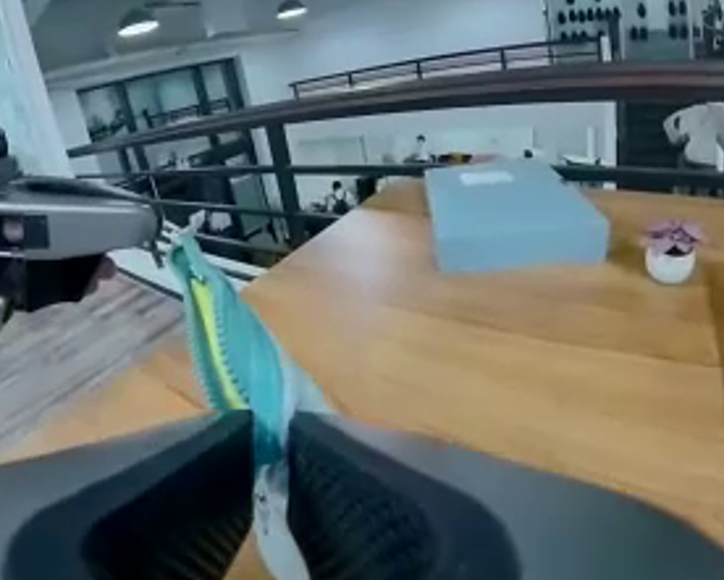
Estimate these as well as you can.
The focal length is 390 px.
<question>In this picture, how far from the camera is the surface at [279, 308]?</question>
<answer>roughly 0.56m</answer>
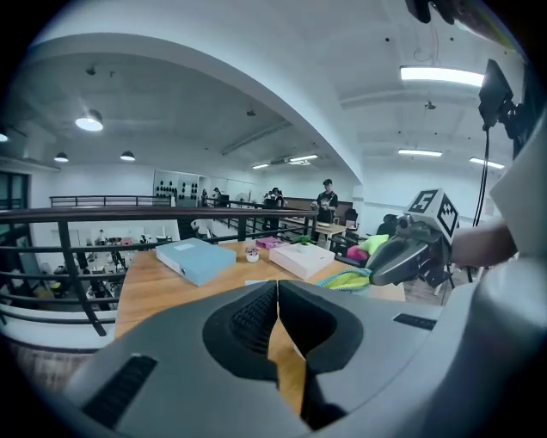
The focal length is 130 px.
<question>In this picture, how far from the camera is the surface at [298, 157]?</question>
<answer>roughly 4.71m</answer>
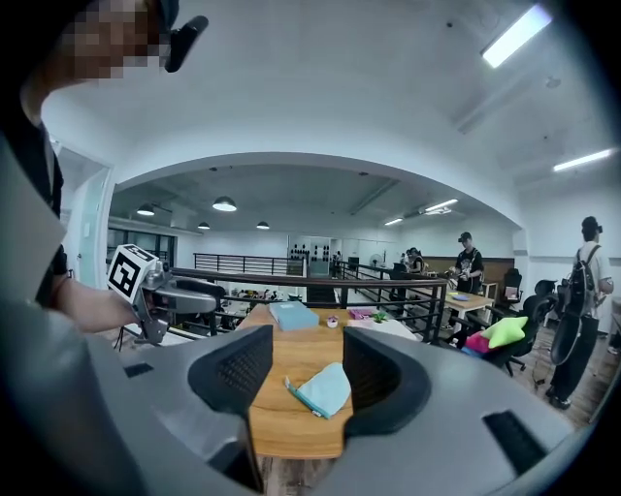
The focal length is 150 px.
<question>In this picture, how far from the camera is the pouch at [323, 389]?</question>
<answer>roughly 0.36m</answer>
